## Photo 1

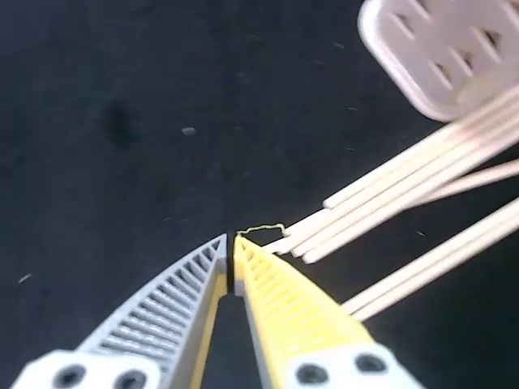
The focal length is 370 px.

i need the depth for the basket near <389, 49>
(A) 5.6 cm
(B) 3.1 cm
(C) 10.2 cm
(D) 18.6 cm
(D) 18.6 cm

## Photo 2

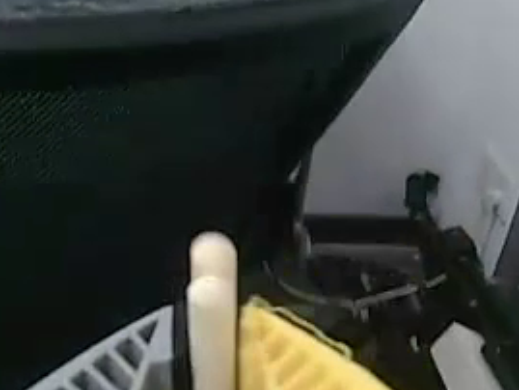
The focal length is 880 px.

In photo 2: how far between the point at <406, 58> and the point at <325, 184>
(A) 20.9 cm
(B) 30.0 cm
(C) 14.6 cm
(B) 30.0 cm

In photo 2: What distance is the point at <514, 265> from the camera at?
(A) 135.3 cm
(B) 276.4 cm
(A) 135.3 cm

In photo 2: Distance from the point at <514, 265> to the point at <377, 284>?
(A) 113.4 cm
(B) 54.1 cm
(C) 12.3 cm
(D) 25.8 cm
(D) 25.8 cm

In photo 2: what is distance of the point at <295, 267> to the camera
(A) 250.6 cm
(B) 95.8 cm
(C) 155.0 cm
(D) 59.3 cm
(C) 155.0 cm

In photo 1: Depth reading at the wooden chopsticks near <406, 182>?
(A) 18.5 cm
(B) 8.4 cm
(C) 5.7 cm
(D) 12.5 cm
(A) 18.5 cm

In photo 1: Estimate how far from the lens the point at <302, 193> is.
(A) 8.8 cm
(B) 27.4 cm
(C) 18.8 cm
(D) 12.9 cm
(C) 18.8 cm

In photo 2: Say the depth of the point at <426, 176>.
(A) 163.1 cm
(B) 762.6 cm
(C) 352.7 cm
(A) 163.1 cm

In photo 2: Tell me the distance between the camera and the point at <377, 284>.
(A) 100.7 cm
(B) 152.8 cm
(B) 152.8 cm

